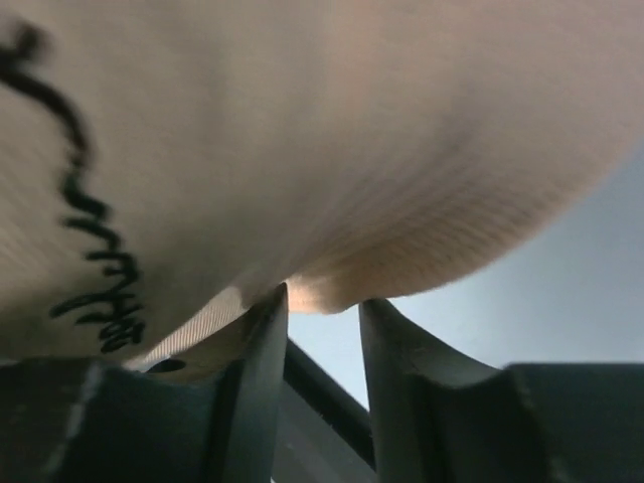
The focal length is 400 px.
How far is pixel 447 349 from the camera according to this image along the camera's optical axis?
83 mm

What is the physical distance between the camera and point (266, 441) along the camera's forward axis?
9.9 cm

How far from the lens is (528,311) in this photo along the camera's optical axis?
203 mm

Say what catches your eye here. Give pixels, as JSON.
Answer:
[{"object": "hat", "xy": [303, 132]}]

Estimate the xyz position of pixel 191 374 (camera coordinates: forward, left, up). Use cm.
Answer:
(6.6, 2.2, -2.3)

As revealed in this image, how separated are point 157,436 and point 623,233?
7.74 inches

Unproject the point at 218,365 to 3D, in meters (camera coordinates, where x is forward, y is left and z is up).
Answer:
(0.073, 0.020, -0.024)

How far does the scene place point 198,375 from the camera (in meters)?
0.065

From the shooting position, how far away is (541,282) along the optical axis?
19.6 cm

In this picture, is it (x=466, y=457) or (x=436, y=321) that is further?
(x=436, y=321)

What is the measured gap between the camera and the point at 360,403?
29.7cm

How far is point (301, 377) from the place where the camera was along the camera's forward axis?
0.337 m

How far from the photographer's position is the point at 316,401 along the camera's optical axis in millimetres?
332

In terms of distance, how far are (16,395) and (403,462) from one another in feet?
0.214

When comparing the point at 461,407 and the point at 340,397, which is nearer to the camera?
the point at 461,407

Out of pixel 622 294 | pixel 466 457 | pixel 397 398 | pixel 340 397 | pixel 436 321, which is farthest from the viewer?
pixel 340 397

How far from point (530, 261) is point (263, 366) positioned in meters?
0.159

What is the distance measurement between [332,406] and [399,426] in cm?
27.1
